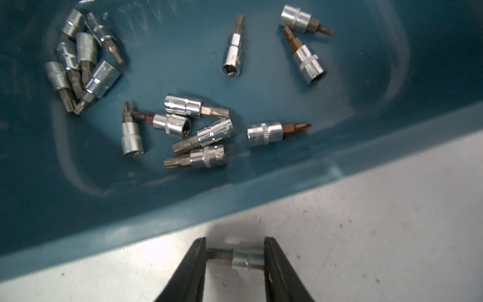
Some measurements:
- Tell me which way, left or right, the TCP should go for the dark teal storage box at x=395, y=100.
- right
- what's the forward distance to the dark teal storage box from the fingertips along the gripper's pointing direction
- 39 millimetres
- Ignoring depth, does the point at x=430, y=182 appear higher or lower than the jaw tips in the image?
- higher
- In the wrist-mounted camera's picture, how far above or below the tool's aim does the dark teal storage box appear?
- up 69 millimetres
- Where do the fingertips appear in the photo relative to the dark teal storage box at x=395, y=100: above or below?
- below
